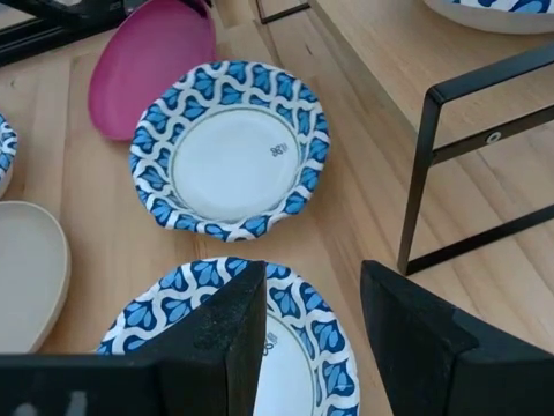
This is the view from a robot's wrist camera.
[request] Is it the surface at [327, 334] or the surface at [541, 60] that's farther from the camera?
[reply] surface at [327, 334]
[request] How much greater is the camera distance to the surface at [22, 127] than to the surface at [150, 161]? Give it in cm. Leave out the unit.
[reply] 13.6
[request] Give an estimate of the distance between the surface at [22, 127] and the surface at [166, 309]. Give it in cm. Leave out the unit.
[reply] 37.4
[request] What is the distance between the camera and the surface at [166, 309]? Give it in cm. Leave out the unit.
[reply] 28.8
[request] What's the depth of the surface at [354, 182] in this frame? Give it in cm. Leave out the unit.
[reply] 35.4
